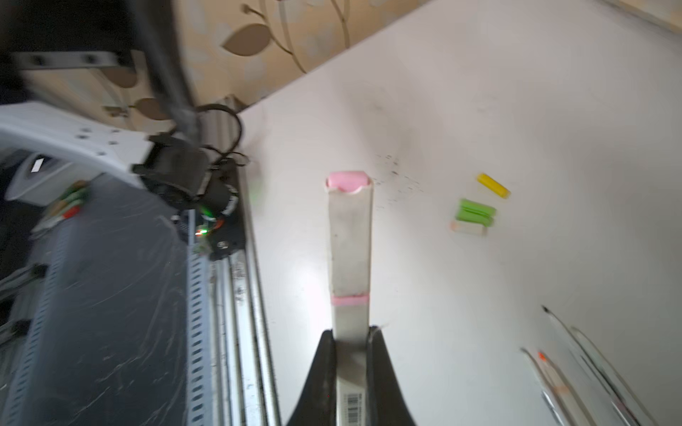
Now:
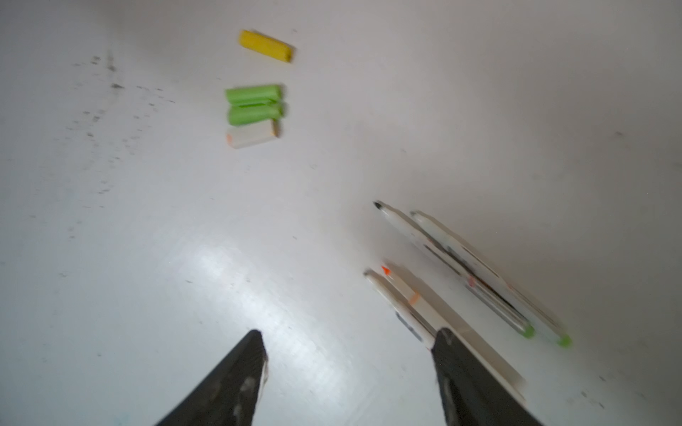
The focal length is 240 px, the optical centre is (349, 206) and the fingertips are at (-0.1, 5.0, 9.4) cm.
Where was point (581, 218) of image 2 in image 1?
out of view
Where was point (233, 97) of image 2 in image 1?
[464, 204]
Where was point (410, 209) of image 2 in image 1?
[571, 324]
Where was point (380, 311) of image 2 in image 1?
[529, 383]
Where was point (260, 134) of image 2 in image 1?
[473, 230]
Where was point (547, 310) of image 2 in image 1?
out of view
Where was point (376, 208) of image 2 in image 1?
[544, 311]
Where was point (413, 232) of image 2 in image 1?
[572, 343]
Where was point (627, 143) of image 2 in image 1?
out of view
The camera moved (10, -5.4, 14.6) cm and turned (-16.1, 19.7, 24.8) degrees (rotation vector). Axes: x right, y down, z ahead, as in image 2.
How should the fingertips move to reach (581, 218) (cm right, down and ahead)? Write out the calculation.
In image 1: out of view, so can't triangulate
Depth ≈ 17.3 cm
Right of the camera = (x − centre x) × depth / focal length = (581 − 349) × 17.3 / 240 = 16.7 cm
Down from the camera = (y − centre y) × depth / focal length = (218 − 206) × 17.3 / 240 = 0.9 cm
From the fingertips = (right, down, depth) − fingertips = (16.7, 0.9, 17.3) − (-0.1, 5.0, 9.4) = (16.8, -4.1, 7.9) cm
If I closed now, would that point be between the fingertips? no
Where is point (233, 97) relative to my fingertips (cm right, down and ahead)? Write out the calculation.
In image 1: (464, 204)
Lens distortion: small
Without the rotation = (464, 204) rotated by (16.1, -19.7, -24.8) degrees = (355, 109)
Disparity in x = 355 − 233 = 122 px
Pixels from centre = 355 − 349 = 6 px
Depth = (focal length × move right − pixels from centre × move ahead) / disparity = (240 × 10 − 6 × 14.6) / 122 = (2400 − 87.6) / 122 = 2312.4 / 122 = 19.0 cm
Right of the camera ≈ -9.2 cm
Down from the camera ≈ -8.1 cm
From the fingertips = (right, down, depth) − fingertips = (-9.2, -8.1, 19.0) − (-0.1, 5.0, 9.4) = (-9.1, -13.1, 9.6) cm
If I closed now, would that point be between the fingertips? no
